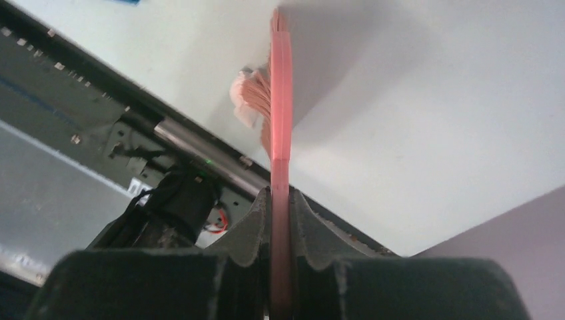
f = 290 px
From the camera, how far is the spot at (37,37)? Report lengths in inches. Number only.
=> 10.1
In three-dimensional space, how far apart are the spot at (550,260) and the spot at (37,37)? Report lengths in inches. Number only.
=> 20.4
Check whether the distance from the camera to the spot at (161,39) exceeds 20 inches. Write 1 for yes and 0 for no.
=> 0
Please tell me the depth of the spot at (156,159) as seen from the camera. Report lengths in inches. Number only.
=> 12.2
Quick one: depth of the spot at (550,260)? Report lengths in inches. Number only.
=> 10.7
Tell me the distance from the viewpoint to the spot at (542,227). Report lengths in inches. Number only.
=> 11.2
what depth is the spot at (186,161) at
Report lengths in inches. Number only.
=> 12.2
